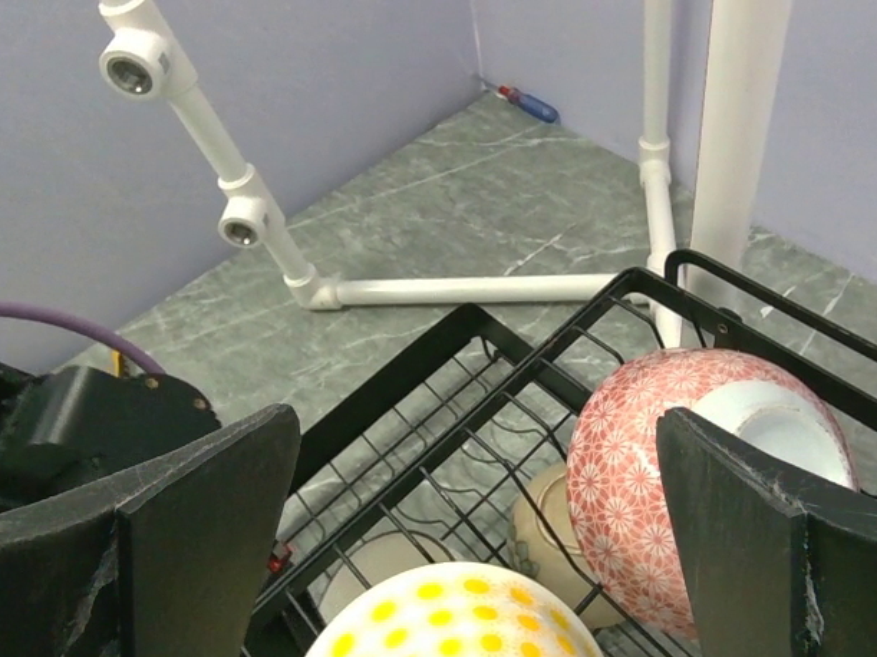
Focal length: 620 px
What's the depth to the yellow-dotted bowl near (461, 627)? A rough figure will do.
Around 0.19 metres.
Depth to the pink-patterned bowl near (724, 383), please. A rough figure will do.
Around 0.22 metres.
How far left/right must the TCP travel to sit in line with the pink-patterned bowl near (724, 383)? A rough figure will do.
Right: 0.08 metres.
Fingertips: closer than 0.3 metres to the dish rack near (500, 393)? True or false?
True.
